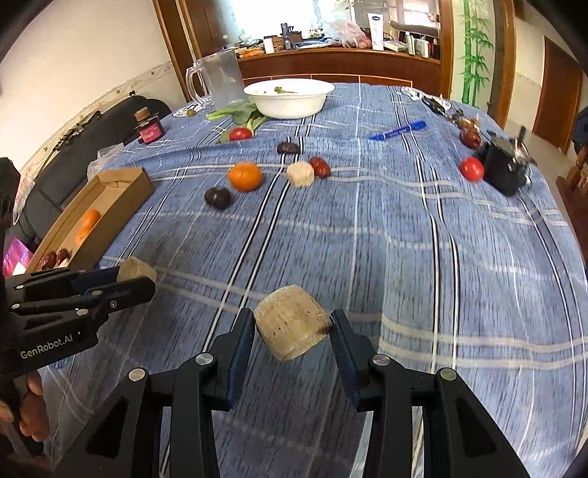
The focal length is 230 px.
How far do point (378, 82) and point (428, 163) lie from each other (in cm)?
70.5

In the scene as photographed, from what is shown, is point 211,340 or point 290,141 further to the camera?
point 290,141

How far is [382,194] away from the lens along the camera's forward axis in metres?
0.20

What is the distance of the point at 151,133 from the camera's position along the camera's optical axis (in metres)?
0.43

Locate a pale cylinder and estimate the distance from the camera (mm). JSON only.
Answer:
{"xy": [292, 327], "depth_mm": 98}

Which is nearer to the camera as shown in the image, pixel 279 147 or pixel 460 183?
pixel 460 183

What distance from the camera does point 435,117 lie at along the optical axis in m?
0.31

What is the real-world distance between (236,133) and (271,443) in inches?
13.51

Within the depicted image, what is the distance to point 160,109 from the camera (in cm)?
110.8

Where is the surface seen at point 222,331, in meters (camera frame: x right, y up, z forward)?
(-0.049, -0.063, 0.145)

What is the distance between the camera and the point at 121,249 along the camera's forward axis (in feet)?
0.71

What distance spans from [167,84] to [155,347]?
1.81m

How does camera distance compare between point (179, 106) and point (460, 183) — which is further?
point (179, 106)

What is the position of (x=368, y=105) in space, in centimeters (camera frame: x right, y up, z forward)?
(13.9, 25.2, 36.6)

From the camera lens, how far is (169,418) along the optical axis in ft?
0.34

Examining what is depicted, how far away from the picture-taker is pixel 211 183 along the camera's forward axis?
25.7cm

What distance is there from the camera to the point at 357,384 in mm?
64

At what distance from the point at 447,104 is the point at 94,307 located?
634 millimetres
